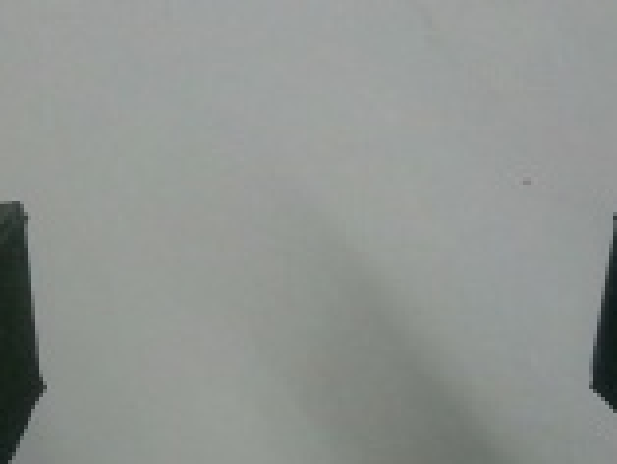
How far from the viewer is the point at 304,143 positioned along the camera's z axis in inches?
7.10

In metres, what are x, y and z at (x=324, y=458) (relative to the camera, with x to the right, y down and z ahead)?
(0.003, 0.040, 0.148)

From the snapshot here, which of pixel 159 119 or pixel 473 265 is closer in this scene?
pixel 473 265

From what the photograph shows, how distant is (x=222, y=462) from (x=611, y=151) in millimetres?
96

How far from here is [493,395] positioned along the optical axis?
15.1cm

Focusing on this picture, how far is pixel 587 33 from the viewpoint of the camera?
7.32 inches

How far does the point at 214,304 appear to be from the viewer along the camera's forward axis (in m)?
0.164

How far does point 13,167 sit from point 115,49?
0.037 metres

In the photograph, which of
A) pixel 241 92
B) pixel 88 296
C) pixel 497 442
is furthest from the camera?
pixel 241 92

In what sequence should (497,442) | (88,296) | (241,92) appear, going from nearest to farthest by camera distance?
(497,442)
(88,296)
(241,92)

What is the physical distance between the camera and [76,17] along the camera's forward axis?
204 mm

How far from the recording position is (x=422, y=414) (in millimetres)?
150

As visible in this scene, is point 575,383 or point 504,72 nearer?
point 575,383

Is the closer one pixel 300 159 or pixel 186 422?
pixel 186 422

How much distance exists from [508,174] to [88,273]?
0.086 m

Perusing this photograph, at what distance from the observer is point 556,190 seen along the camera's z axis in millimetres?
169

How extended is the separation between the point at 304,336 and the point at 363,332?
0.036ft

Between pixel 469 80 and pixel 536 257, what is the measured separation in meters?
0.043

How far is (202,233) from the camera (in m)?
0.172

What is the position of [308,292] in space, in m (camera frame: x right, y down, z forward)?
(0.000, 0.012, 0.164)

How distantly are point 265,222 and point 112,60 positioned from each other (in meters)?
0.058

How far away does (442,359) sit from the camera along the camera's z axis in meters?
0.155

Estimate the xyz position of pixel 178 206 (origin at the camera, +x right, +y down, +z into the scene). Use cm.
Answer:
(-2.7, -0.5, 17.6)
